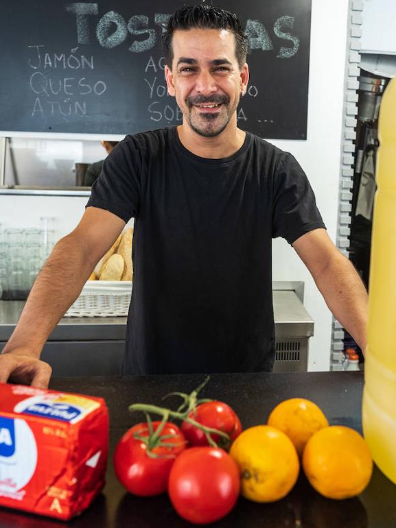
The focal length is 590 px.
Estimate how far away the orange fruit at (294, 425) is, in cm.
74.1
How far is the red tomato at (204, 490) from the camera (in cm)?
60.9
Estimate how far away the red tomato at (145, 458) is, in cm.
65.2
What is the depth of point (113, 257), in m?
2.564
